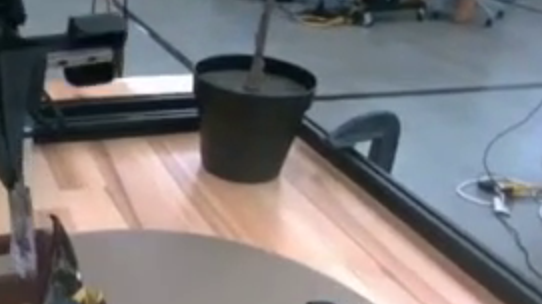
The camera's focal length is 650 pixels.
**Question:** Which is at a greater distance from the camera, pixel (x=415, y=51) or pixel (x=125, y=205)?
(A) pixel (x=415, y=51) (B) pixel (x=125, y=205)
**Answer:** (A) pixel (x=415, y=51)

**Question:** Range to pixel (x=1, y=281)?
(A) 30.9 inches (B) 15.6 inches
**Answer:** (B) 15.6 inches

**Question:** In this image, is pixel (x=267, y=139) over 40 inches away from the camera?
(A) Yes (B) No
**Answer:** (B) No

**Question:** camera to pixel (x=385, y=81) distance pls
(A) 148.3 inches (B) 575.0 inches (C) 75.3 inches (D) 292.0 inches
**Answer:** (A) 148.3 inches

